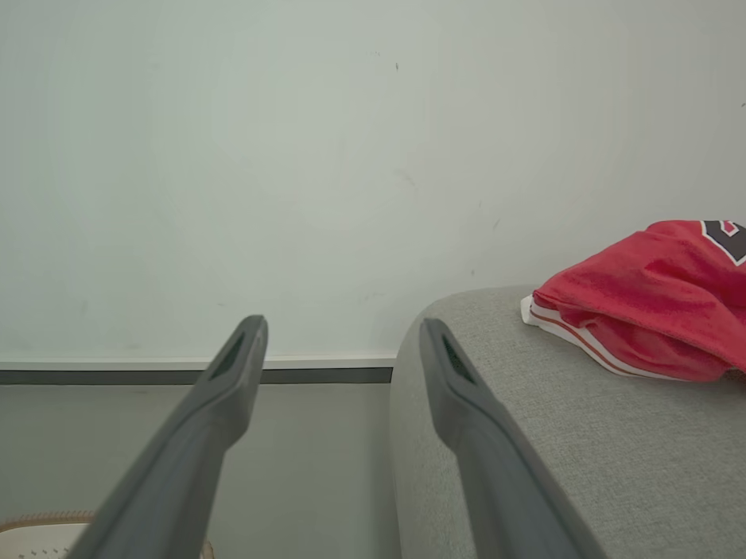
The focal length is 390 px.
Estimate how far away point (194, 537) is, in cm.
6.6
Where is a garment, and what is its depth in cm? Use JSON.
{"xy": [683, 305], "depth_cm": 25.5}
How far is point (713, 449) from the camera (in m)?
0.231
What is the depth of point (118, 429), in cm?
75.2
